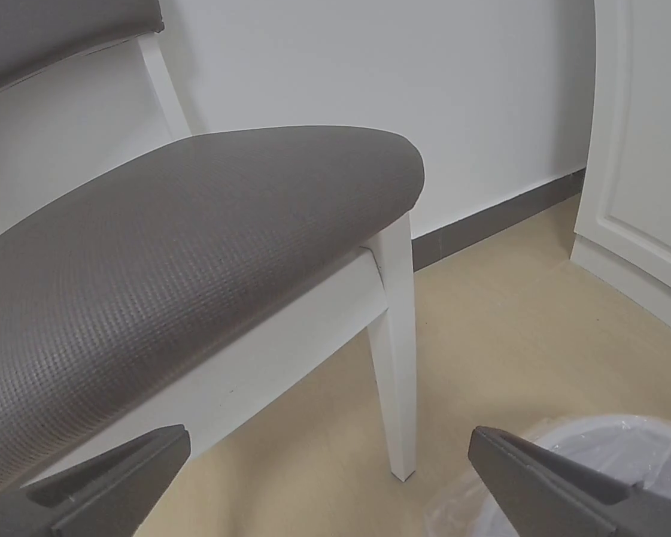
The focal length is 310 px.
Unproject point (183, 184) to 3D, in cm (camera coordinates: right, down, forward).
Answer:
(-7.7, -4.3, 14.4)

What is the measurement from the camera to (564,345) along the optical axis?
495mm

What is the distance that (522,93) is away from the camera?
24.97 inches

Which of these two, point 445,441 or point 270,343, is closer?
point 270,343

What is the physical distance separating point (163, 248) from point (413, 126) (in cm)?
59.4

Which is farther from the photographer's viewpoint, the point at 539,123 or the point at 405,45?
the point at 539,123

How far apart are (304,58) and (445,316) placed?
547 mm

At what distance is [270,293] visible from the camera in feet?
0.309

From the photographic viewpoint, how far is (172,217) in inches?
4.31

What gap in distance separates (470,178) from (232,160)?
2.212ft

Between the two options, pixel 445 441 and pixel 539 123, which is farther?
pixel 539 123

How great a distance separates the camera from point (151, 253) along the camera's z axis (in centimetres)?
9.0

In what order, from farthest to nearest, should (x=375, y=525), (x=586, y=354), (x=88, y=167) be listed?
(x=586, y=354), (x=88, y=167), (x=375, y=525)

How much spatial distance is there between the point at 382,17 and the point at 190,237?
1.844ft

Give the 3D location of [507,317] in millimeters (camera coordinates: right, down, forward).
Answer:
(354, 98, 582)

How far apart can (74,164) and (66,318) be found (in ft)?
1.506

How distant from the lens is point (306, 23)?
40.8cm

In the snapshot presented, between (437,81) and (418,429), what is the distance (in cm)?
63.1

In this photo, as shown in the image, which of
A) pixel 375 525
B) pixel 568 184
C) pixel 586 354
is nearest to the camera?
pixel 375 525

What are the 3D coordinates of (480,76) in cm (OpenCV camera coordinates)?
(31.3, -41.4, 57.0)

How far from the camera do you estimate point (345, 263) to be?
154 mm

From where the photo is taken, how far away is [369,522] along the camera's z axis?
0.336m

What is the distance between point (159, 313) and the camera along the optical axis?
75mm
